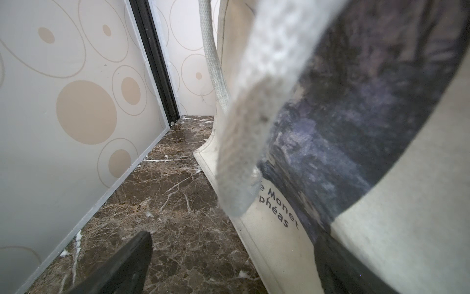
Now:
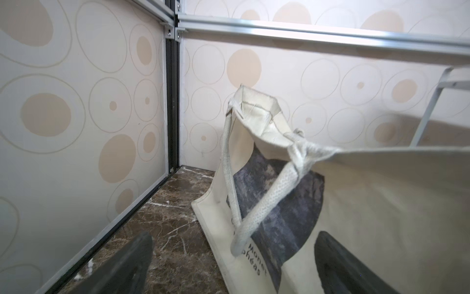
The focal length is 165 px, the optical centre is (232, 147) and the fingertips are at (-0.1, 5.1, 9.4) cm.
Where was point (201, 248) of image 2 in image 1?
[208, 201]
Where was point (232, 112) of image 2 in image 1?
out of view
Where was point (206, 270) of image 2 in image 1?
[216, 227]
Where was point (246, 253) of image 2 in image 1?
[266, 201]
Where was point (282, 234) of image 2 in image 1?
[326, 164]
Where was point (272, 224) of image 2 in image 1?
[303, 152]
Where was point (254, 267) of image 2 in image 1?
[278, 217]
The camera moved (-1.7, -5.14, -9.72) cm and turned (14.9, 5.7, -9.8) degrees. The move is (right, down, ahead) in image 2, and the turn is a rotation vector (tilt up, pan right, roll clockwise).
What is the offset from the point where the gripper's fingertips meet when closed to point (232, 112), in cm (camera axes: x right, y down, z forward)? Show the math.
Match in image 1: out of view, so can't triangulate
Depth ~ 26.8 cm
Right of the camera ~ -0.1 cm
Down from the camera ~ -5.3 cm
Offset = (right, down, depth) - fingertips = (-0.1, -5.3, 26.8) - (-0.1, 5.1, 9.4) = (0.0, -10.4, 17.4) cm
Would the fingertips close on that exact spot? no
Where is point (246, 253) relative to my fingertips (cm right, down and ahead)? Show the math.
Match in image 1: (266, 201)
Lens distortion: small
Without the rotation = (266, 201) rotated by (-14.9, -5.7, 9.8) degrees = (238, 257)
Parallax in x = 238 - 246 = -8 px, too small to triangulate
Depth ~ 28.2 cm
Right of the camera ~ 2.4 cm
Down from the camera ~ 17.0 cm
Offset = (right, down, depth) - fingertips = (2.4, 17.0, 28.2) - (-0.1, 5.1, 9.4) = (2.5, 11.9, 18.8) cm
Would the fingertips close on that exact spot? no
